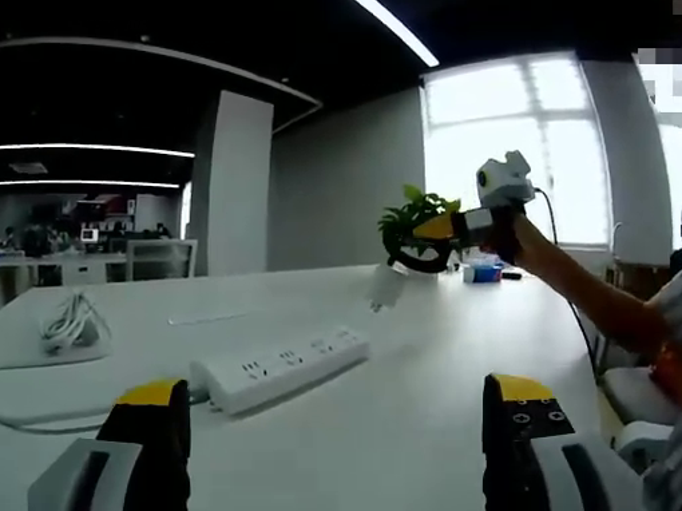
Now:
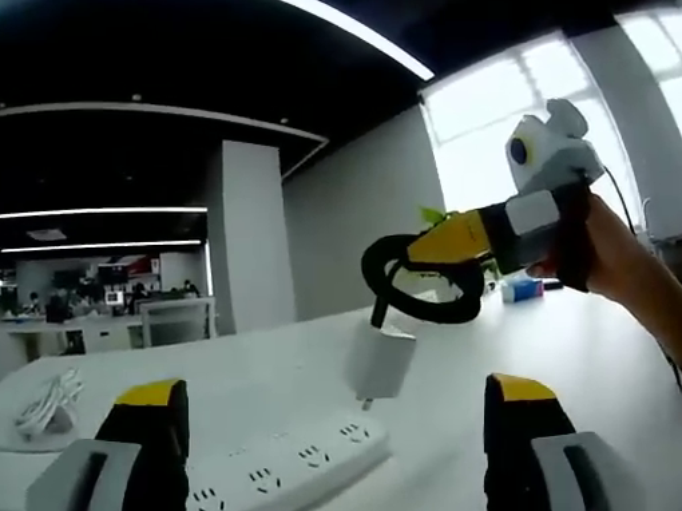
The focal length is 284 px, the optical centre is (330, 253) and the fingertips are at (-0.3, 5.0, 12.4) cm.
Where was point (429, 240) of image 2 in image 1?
[426, 226]
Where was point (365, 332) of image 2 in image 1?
[382, 269]
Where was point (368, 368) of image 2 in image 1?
[379, 288]
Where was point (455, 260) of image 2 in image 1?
[437, 237]
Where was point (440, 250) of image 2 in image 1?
[430, 231]
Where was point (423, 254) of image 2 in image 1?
[421, 233]
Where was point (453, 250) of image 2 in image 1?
[437, 232]
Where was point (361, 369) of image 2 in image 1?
[375, 288]
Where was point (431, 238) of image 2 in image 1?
[427, 225]
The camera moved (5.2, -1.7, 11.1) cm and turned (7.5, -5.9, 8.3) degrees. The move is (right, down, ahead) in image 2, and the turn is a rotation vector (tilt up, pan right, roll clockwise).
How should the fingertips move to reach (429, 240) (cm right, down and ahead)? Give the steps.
In image 1: (426, 226)
Lens distortion: too large to triangulate
Depth by eye ≈ 15.7 cm
Right of the camera ≈ 5.7 cm
Down from the camera ≈ -0.7 cm
Offset = (right, down, depth) − fingertips = (5.7, -0.7, 15.7) − (-0.3, 5.0, 12.4) = (6.0, -5.7, 3.3) cm
Between the fingers? no
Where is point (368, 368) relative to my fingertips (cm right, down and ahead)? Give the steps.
In image 1: (379, 288)
Lens distortion: too large to triangulate
Depth by eye ≈ 16.8 cm
Right of the camera ≈ 2.4 cm
Down from the camera ≈ 7.3 cm
Offset = (right, down, depth) − fingertips = (2.4, 7.3, 16.8) − (-0.3, 5.0, 12.4) = (2.7, 2.3, 4.4) cm
Between the fingers? no
